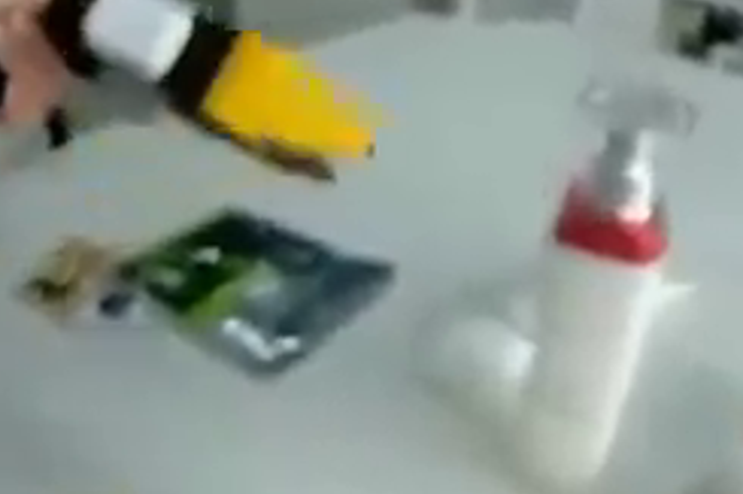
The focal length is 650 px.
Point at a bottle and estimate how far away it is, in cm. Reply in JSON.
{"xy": [605, 256], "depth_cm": 20.3}
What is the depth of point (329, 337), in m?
0.344
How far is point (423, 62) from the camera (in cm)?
84.5
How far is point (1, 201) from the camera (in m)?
0.461
